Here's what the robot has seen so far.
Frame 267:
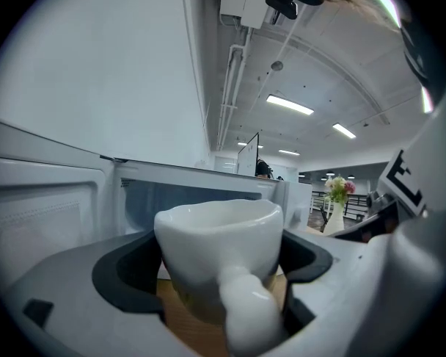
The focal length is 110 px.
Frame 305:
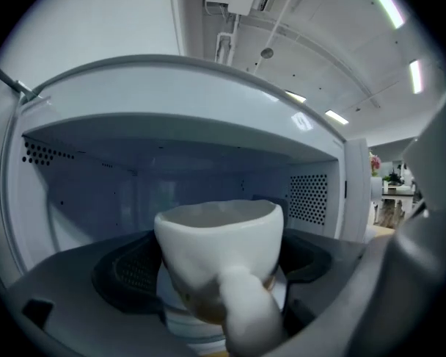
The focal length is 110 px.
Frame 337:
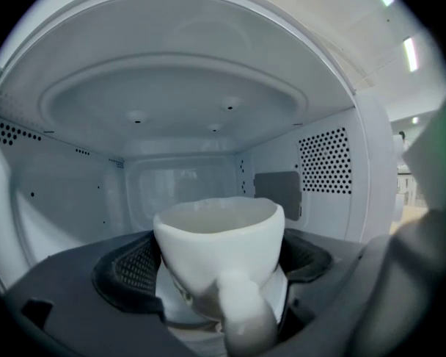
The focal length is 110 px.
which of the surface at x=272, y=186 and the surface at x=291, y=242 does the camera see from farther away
The surface at x=272, y=186
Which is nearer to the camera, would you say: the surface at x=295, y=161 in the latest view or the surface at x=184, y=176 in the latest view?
The surface at x=295, y=161 in the latest view
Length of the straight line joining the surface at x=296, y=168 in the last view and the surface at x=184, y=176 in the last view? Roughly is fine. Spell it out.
Twenty-four centimetres
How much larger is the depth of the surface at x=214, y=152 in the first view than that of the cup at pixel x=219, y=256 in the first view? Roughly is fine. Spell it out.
Five hundred thirty-two centimetres
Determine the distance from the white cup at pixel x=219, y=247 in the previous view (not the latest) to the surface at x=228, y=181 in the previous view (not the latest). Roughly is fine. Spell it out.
Twenty-nine centimetres
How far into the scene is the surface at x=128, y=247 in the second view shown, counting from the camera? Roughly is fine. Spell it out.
Five centimetres
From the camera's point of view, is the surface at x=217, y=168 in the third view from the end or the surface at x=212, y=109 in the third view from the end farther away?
The surface at x=217, y=168 in the third view from the end
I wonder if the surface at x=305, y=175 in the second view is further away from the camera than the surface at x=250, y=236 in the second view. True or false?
True
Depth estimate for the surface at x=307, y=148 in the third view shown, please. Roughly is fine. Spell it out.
Eleven centimetres
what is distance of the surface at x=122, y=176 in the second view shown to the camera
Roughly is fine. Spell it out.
Nineteen centimetres
